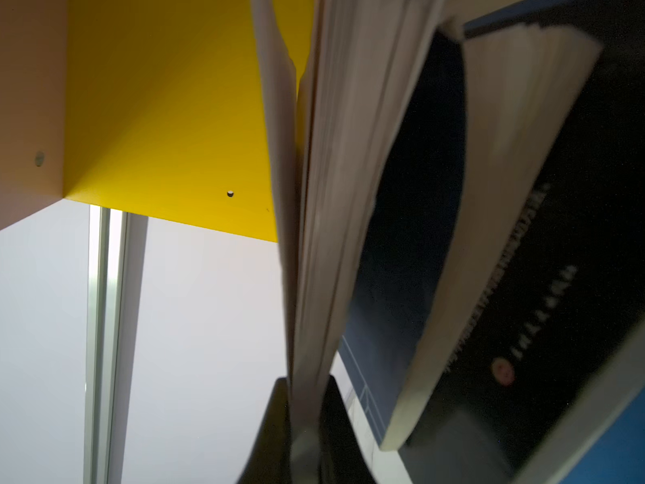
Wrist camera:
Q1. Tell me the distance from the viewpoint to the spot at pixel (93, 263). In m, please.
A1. Maybe 0.271 meters.

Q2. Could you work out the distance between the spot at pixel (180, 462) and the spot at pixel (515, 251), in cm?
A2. About 63.8 centimeters apart.

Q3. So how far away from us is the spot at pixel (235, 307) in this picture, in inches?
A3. The camera is 15.0 inches from the spot at pixel (235, 307).

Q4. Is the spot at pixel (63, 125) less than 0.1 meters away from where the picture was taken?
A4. Nope.

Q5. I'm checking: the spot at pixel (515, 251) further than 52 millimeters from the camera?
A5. Yep.

